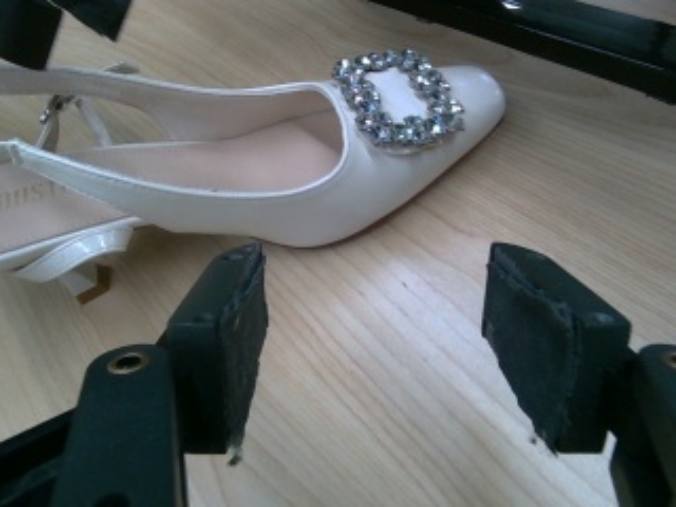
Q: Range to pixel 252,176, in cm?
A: 21
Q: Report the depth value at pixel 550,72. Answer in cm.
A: 22
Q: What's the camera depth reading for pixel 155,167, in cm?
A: 20
